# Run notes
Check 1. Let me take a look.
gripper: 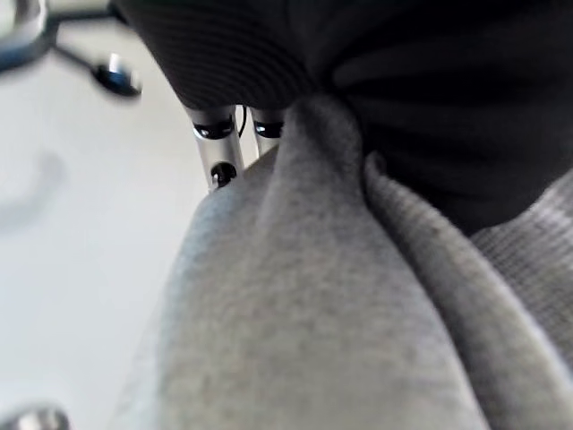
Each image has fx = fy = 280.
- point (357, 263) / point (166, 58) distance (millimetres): 70
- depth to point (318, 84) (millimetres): 72
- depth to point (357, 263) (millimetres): 56
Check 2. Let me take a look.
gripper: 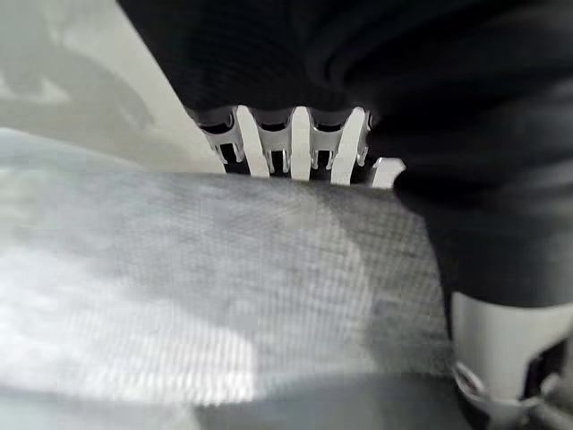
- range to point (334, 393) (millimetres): 90
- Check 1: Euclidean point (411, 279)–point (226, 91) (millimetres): 71
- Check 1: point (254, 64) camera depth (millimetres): 71
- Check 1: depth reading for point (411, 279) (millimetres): 55
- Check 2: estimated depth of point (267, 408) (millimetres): 93
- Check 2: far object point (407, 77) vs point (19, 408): point (19, 408)
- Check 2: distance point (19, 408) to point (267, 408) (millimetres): 98
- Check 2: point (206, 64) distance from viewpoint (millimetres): 72
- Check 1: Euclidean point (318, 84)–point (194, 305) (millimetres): 62
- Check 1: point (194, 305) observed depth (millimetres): 62
